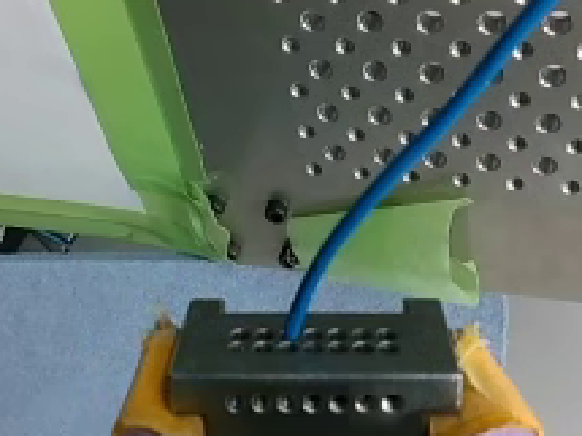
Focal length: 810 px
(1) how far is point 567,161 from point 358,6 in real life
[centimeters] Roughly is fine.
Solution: ~10 cm
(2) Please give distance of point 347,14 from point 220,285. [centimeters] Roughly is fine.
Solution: Straight line: 18 cm.
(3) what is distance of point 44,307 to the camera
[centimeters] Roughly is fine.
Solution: Roughly 43 cm from the viewpoint.
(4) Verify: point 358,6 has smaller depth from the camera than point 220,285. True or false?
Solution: True
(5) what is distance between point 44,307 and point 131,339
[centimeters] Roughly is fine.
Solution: Best guess: 5 cm.
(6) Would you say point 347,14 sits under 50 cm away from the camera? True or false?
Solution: True
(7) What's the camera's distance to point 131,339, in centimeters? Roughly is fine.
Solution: Roughly 44 cm from the viewpoint.
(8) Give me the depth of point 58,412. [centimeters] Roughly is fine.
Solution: 48 cm or so.
